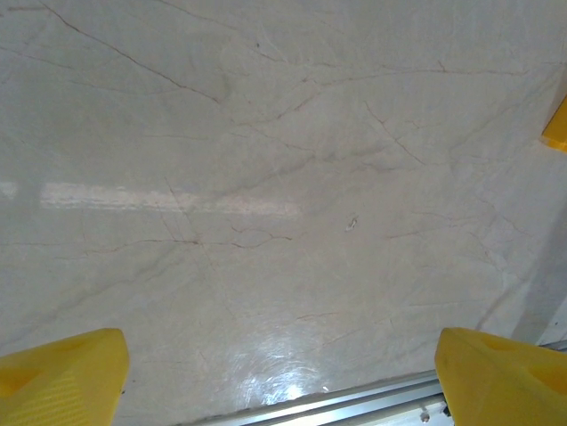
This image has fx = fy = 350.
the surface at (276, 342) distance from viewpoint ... 23 cm
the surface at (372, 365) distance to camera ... 30 cm
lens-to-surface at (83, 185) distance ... 13 cm
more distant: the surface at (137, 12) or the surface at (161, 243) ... The surface at (161, 243)
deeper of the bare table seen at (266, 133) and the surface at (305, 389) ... The surface at (305, 389)
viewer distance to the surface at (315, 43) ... 14 cm
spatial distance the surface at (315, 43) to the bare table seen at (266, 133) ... 4 cm
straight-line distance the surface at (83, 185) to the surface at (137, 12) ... 7 cm
